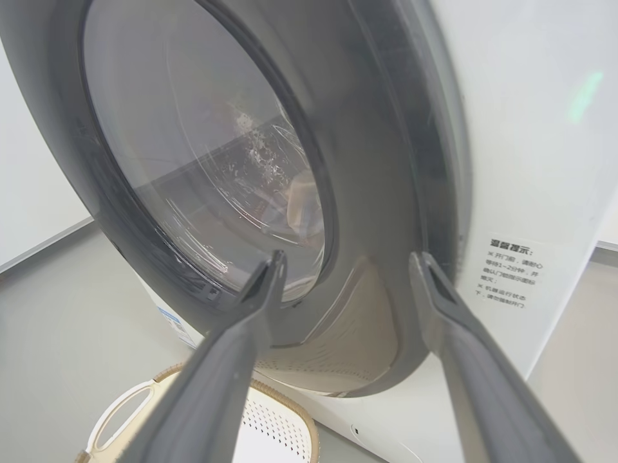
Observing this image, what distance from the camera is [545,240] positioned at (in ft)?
0.430

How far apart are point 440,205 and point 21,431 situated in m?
0.869

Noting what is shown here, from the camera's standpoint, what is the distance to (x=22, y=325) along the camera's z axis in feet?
2.651

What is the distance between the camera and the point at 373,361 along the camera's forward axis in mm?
193

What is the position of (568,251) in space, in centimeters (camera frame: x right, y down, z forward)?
(11.2, 0.9, 12.8)

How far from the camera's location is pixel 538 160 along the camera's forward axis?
115 mm

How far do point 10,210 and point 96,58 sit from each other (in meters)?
0.790

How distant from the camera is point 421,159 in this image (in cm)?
11.2

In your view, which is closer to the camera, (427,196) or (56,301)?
(427,196)

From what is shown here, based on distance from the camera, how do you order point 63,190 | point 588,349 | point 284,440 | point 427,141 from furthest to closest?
1. point 63,190
2. point 588,349
3. point 284,440
4. point 427,141

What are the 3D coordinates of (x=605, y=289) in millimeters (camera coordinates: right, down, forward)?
(634, 126, 620)

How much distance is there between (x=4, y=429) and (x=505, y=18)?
95.3 cm

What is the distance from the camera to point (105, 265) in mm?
961

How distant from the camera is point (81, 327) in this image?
783mm

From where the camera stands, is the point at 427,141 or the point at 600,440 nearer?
the point at 427,141

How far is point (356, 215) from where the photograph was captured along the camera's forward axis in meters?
0.140

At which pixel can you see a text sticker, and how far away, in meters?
(514,272), 0.148 meters

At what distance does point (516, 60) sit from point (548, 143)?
33mm
